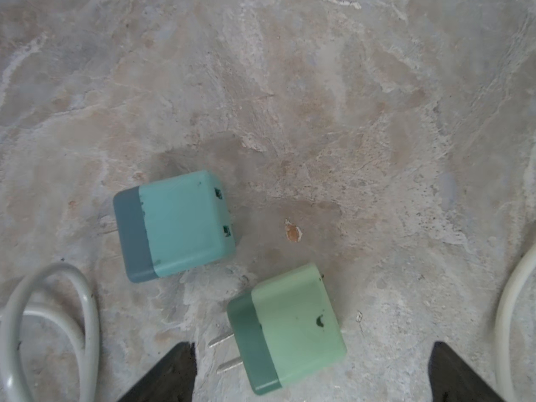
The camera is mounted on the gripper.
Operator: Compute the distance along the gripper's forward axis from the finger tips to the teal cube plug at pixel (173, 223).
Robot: 50 millimeters forward.
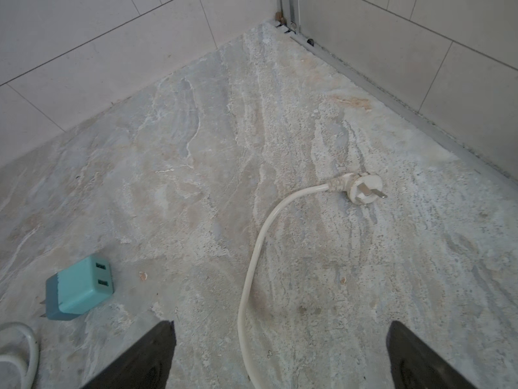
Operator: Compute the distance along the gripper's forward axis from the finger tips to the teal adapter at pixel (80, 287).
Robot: 93 millimeters forward.
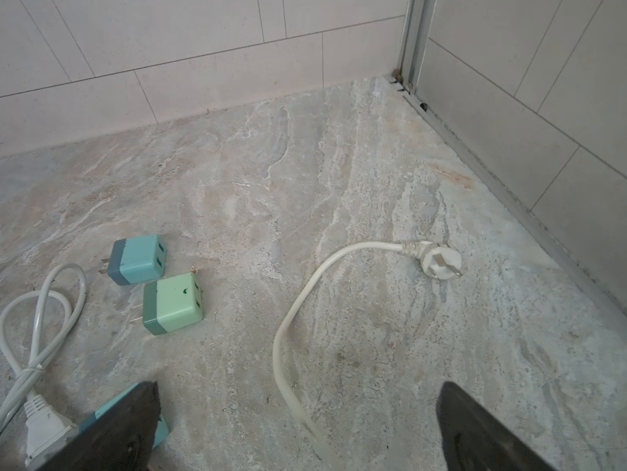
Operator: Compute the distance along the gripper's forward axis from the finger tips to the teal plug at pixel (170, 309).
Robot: 132 millimeters forward.
